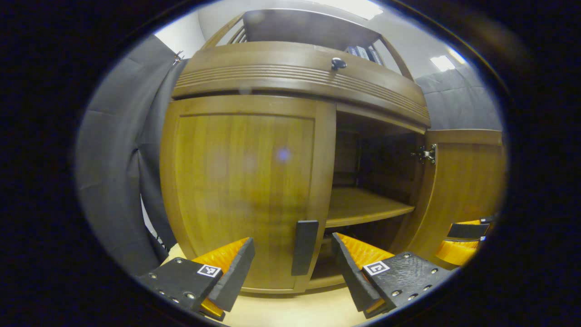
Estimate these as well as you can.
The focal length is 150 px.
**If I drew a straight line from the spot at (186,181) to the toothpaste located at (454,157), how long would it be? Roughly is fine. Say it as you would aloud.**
Not in the image.

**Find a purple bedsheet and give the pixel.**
Not found.

**Is the spot at (396,214) further back in the scene than the dark vertical handle?**
Yep.

